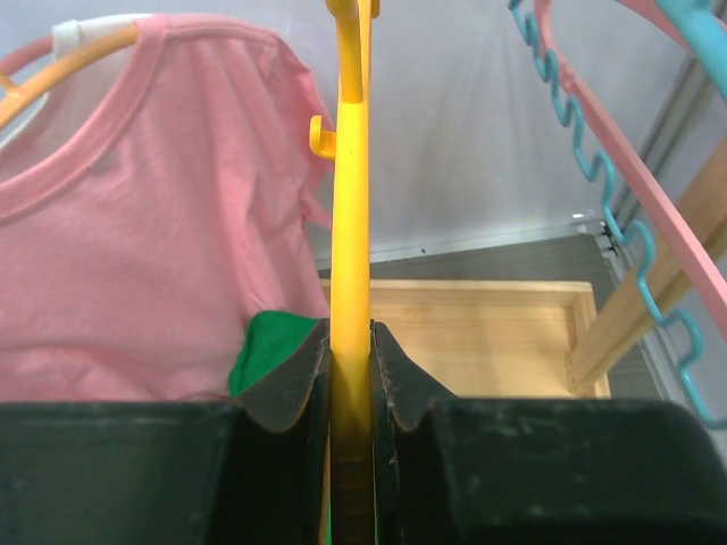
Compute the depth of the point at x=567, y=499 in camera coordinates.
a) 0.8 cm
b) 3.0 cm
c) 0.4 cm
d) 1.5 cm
b
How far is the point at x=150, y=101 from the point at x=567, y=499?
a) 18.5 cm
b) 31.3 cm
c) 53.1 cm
b
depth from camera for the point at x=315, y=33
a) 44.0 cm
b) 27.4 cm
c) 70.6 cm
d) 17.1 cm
a
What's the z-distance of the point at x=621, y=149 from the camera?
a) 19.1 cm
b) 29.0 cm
b
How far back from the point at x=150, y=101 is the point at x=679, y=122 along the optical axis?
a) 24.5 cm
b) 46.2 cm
a
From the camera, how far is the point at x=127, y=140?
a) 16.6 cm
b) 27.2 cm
b
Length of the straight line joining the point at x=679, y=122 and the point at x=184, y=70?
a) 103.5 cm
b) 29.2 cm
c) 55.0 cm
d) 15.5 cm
c
